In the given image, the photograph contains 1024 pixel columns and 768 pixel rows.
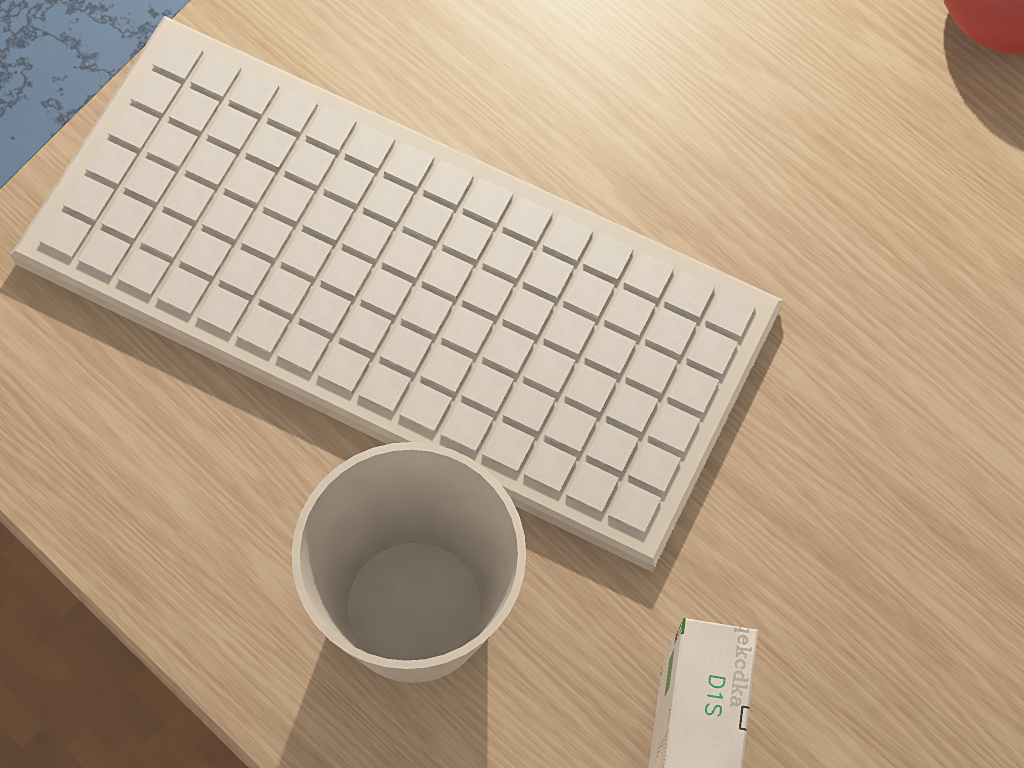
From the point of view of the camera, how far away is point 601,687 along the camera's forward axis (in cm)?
78.5

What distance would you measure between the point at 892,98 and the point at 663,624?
26.5cm

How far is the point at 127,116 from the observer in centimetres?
84.9

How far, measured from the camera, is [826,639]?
2.605 ft

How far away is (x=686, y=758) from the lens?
69.5 centimetres

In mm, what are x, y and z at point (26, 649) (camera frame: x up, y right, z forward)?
(-219, -401, 1625)

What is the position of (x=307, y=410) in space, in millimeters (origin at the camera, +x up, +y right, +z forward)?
(-11, -86, 823)

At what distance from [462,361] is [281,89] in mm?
151

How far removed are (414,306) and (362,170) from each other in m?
0.07

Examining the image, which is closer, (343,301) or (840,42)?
(343,301)

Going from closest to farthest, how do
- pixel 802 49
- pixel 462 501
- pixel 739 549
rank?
pixel 462 501 < pixel 739 549 < pixel 802 49

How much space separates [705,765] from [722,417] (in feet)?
0.56

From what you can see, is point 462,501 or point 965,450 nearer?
point 462,501

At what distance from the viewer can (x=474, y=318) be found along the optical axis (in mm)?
820

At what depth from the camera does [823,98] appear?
880 millimetres

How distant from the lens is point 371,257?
830 mm

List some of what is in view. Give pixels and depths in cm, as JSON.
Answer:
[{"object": "cup", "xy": [409, 558], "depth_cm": 79.7}]

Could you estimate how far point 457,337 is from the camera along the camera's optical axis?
817 mm
